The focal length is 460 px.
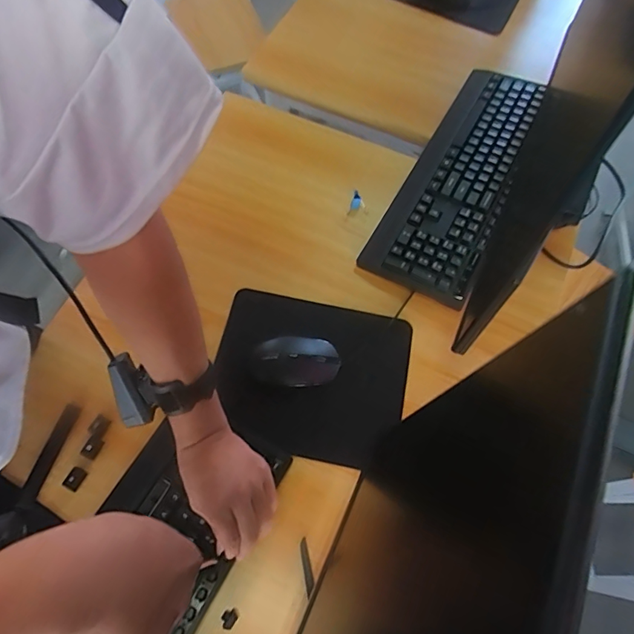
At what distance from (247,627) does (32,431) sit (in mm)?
320

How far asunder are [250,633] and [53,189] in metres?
0.442

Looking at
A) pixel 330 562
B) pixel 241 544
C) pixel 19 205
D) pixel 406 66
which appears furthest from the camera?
pixel 406 66

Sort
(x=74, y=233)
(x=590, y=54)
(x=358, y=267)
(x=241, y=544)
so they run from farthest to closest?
(x=590, y=54) > (x=358, y=267) > (x=241, y=544) > (x=74, y=233)

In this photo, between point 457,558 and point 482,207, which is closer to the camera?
point 457,558

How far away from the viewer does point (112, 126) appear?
11.10 inches

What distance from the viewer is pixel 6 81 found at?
229mm

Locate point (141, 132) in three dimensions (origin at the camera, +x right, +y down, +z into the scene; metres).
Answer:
(-0.113, -0.119, 0.295)

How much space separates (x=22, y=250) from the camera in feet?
1.802

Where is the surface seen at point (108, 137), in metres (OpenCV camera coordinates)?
(-0.130, -0.111, 0.284)

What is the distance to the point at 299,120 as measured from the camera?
2.451 ft

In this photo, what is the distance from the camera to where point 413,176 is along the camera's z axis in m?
0.671

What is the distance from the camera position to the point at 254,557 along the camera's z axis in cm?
48.4

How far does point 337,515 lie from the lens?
0.509 metres

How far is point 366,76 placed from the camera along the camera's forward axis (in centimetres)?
77.0

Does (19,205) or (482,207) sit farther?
(482,207)

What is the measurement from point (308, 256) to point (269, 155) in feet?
0.626

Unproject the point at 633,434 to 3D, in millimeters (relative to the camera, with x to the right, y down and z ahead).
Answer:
(866, 320, 1250)

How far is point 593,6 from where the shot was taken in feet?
2.873

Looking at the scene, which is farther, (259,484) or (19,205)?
(259,484)

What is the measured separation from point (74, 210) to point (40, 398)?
34.7cm

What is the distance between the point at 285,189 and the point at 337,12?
43.2 centimetres

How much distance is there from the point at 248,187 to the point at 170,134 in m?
0.383
